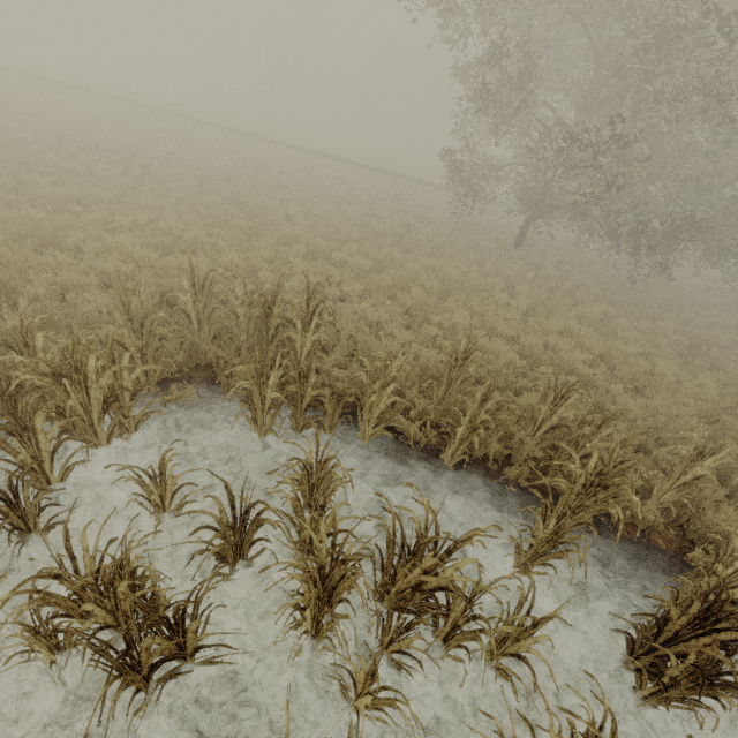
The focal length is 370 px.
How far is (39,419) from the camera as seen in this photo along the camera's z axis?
3.49 metres

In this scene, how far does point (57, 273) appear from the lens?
23.5 ft

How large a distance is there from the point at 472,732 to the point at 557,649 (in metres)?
1.36

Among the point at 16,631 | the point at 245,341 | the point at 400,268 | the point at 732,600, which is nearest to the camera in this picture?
the point at 16,631

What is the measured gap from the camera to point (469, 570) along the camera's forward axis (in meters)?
4.61

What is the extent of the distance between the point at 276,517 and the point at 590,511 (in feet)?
12.2

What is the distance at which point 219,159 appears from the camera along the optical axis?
19906 mm

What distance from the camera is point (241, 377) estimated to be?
584 cm

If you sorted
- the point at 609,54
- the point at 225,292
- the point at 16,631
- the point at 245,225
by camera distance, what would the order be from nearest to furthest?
the point at 16,631 → the point at 225,292 → the point at 245,225 → the point at 609,54

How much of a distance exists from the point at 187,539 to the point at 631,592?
5615 mm

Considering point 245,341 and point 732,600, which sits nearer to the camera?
point 732,600

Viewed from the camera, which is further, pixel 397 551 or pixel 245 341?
pixel 245 341

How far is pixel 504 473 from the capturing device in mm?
5848

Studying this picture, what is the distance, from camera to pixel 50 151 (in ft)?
42.0

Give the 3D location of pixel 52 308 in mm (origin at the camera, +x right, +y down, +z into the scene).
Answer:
(-4835, -925, 5637)

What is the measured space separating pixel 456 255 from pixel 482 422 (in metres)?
10.9

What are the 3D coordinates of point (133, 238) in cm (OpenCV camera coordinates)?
(-569, -316, 890)

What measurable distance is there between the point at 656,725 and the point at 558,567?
156 cm

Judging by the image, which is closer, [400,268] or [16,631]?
[16,631]

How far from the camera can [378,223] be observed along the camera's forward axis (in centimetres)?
1520

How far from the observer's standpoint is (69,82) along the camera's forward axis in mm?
32438

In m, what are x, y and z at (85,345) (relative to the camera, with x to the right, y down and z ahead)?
(-2.97, -0.25, 3.88)
